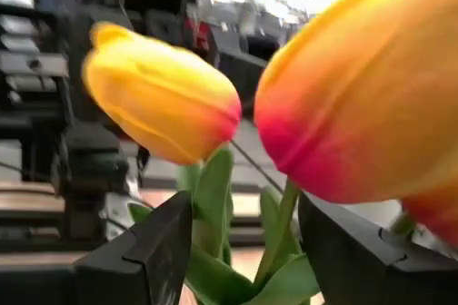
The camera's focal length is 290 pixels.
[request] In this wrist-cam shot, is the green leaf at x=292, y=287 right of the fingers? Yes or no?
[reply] yes
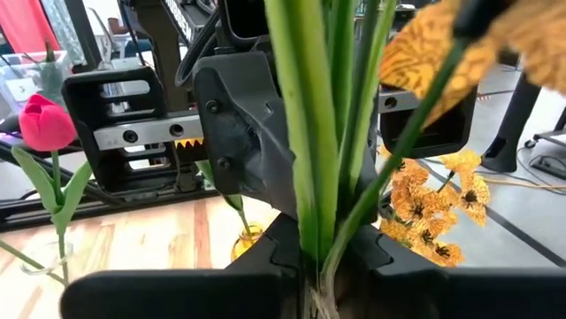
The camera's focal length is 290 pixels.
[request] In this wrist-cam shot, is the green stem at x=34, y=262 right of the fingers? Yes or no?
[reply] no
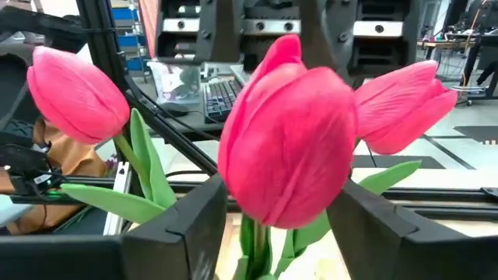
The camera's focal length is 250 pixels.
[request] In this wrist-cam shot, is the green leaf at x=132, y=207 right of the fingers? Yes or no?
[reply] no
